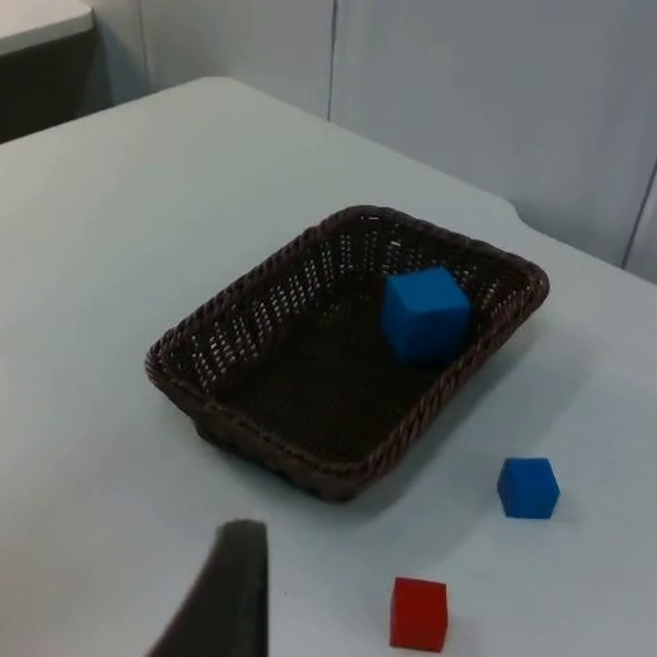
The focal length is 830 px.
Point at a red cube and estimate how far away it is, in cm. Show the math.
Location: (419, 612)
Edge pixels: (390, 612), (447, 617)
Span in pixels = √((447 - 390)² + (617 - 612)²) = 57 px
Real span ≈ 3.2 cm
Depth = focal length · real span / span in pixels = 830 · 3.2 / 57 = 46.6 cm
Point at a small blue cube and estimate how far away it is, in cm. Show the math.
Location: (530, 487)
Edge pixels: (497, 488), (559, 488)
Span in pixels = 559 - 497 = 62 px
Real span ≈ 4.0 cm
Depth = focal length · real span / span in pixels = 830 · 4.0 / 62 = 53.5 cm
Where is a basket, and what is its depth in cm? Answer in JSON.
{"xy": [171, 362], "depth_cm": 59.0}
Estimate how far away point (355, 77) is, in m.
0.97
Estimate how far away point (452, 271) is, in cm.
70.2
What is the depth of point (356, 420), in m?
0.61
